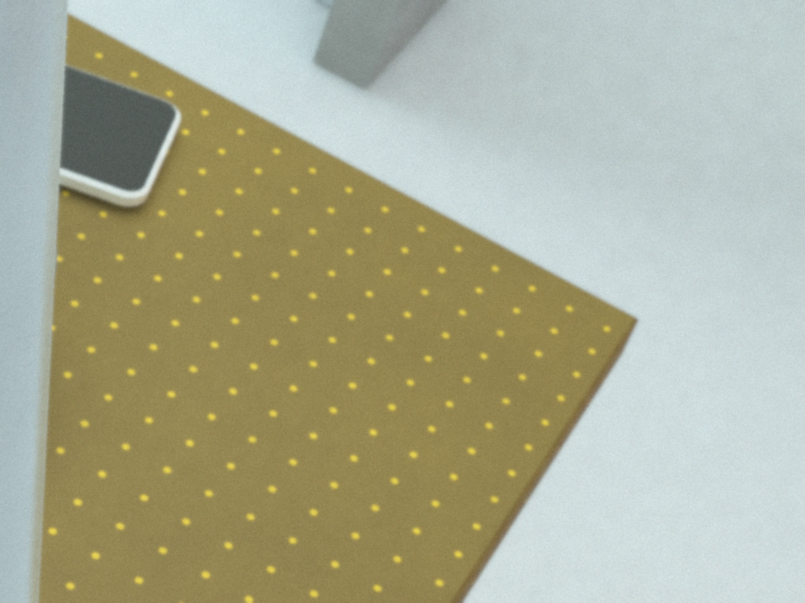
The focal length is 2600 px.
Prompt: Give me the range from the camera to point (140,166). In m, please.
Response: 1.155

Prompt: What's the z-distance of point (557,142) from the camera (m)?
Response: 2.450

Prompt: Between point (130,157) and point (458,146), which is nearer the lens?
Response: point (130,157)

